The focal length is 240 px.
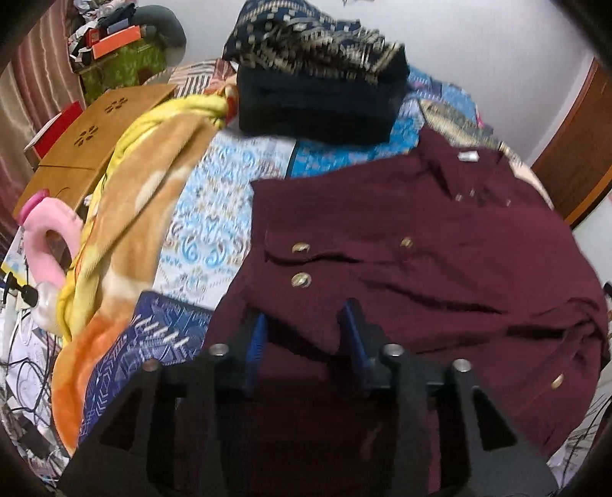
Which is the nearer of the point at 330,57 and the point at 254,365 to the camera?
the point at 254,365

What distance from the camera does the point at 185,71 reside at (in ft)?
2.160

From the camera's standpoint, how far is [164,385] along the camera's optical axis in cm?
5.8

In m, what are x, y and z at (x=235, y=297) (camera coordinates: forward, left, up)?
(0.158, 0.050, -0.036)

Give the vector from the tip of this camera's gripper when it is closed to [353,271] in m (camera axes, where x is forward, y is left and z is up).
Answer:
(0.022, -0.031, 0.018)

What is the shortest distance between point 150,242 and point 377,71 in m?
0.325

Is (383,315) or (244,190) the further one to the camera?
(244,190)

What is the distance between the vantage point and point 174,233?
22.1 centimetres

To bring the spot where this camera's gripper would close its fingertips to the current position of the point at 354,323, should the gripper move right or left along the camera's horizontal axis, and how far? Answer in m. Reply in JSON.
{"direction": "right", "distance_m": 0.021}

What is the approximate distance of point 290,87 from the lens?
246mm

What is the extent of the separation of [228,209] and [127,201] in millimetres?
122

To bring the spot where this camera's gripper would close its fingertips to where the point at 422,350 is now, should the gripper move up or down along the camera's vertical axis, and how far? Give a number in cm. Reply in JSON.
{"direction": "down", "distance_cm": 2.6}

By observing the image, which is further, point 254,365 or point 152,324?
point 152,324

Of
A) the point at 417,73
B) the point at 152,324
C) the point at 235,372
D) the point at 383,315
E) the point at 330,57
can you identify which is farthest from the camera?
the point at 417,73

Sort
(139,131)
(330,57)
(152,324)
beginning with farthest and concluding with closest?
(139,131) > (330,57) > (152,324)

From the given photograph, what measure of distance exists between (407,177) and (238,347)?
258 mm

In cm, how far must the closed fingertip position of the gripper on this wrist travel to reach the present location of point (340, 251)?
5.2

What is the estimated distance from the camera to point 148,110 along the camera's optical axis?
15.70 inches

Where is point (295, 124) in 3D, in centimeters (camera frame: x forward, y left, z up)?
(31.1, 1.7, 17.9)

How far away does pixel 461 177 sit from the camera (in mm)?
243

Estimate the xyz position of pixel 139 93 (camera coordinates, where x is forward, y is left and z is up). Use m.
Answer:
(0.434, 0.481, 0.440)

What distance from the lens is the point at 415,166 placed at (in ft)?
0.842

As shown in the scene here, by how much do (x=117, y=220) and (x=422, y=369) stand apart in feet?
0.908

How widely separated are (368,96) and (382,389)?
0.324 meters

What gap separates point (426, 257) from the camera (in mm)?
160

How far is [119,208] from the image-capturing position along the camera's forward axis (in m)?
0.194

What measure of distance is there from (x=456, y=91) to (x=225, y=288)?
0.948 metres
